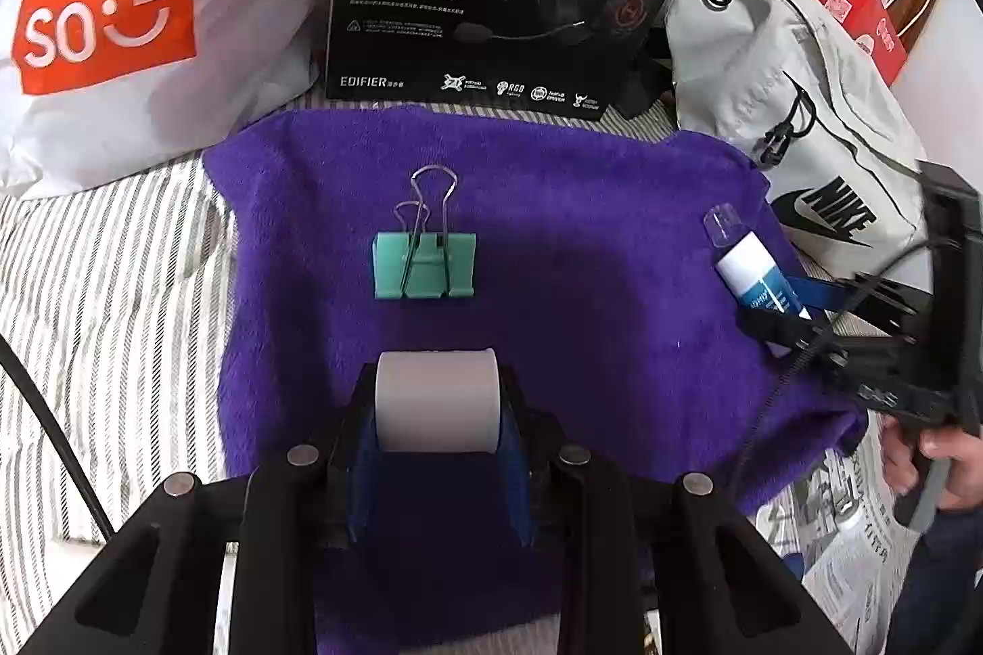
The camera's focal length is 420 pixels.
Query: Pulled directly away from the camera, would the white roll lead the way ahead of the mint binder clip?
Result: No
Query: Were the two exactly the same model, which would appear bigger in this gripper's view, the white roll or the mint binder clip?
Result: The white roll
